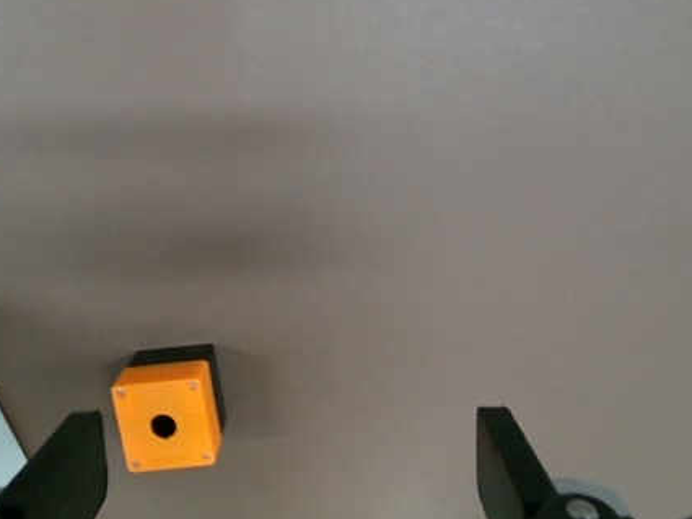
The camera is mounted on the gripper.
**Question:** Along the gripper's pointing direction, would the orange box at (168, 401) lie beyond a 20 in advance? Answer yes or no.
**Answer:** No.

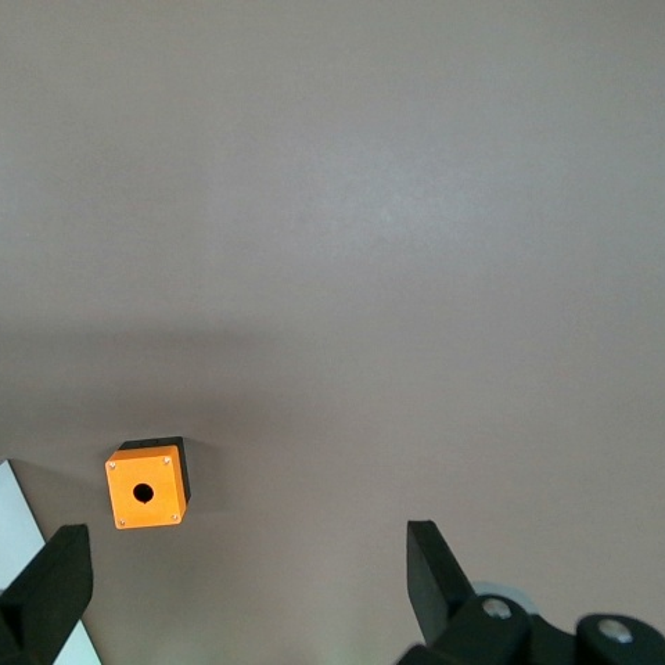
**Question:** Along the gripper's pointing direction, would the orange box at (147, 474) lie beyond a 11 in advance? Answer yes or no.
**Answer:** Yes.

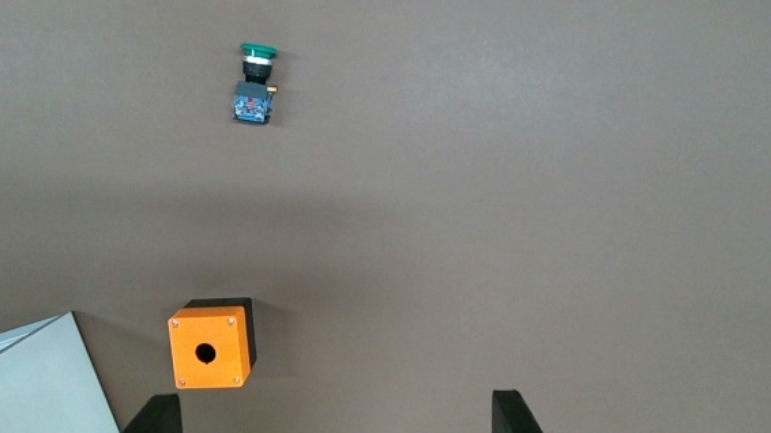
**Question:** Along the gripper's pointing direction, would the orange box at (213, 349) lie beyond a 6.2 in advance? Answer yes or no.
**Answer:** Yes.

